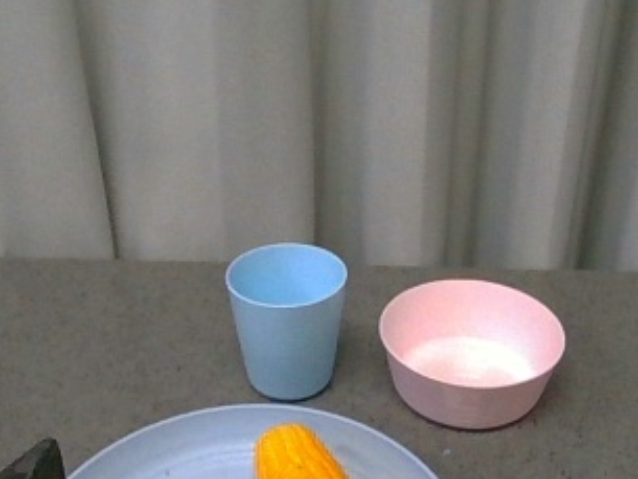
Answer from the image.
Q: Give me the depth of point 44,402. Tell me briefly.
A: Measured from the camera, point 44,402 is 54.7 cm away.
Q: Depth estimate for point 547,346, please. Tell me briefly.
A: Judging by eye, point 547,346 is 54.1 cm from the camera.
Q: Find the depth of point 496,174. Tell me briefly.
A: The depth of point 496,174 is 69.7 cm.
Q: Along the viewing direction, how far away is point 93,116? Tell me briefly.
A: The depth of point 93,116 is 65.2 cm.
